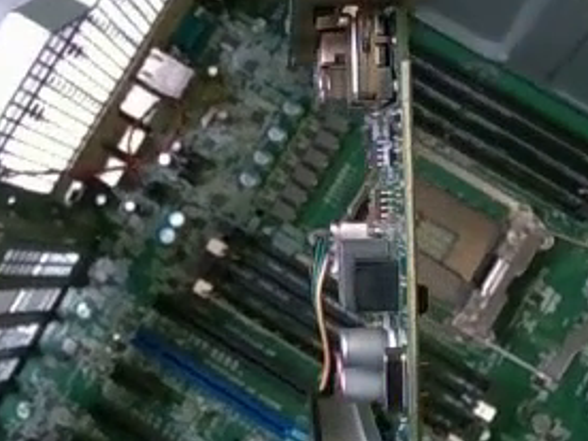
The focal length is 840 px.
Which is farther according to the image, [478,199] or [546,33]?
[478,199]

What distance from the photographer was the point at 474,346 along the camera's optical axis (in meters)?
0.406

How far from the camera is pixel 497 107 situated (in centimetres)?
41.2

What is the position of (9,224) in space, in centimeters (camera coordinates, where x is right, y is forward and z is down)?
(-11.2, 33.1, 0.2)

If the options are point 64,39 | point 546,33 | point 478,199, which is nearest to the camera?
point 64,39

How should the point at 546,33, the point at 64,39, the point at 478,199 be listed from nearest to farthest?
the point at 64,39, the point at 546,33, the point at 478,199

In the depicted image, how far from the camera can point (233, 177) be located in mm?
423

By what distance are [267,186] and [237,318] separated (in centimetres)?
6.7

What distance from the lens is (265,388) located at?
414 millimetres

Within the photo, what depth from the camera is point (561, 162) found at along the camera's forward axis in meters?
0.407

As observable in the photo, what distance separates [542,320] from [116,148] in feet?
0.734

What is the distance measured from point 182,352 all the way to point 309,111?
0.136m

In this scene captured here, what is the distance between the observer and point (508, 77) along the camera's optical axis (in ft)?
1.358

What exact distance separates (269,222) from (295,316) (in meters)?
0.048

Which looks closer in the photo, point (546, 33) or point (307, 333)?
point (546, 33)

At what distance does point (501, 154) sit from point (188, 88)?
156 mm

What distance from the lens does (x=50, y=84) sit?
1.057 feet

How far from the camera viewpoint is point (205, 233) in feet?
1.386

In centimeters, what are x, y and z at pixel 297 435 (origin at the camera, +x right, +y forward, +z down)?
(0.2, 39.7, 10.2)

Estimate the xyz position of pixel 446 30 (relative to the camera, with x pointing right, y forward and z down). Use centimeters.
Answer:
(7.5, 41.3, -9.4)

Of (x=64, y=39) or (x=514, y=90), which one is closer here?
(x=64, y=39)

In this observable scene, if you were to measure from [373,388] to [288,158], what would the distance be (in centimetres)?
29.2

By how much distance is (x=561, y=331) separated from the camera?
0.404m
